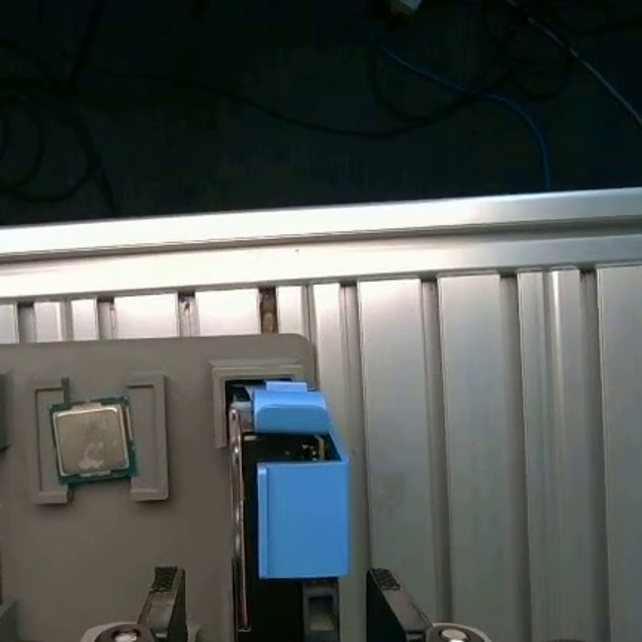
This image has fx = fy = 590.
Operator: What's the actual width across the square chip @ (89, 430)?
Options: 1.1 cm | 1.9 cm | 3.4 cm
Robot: 3.4 cm
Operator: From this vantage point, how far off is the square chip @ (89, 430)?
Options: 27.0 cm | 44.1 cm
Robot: 27.0 cm
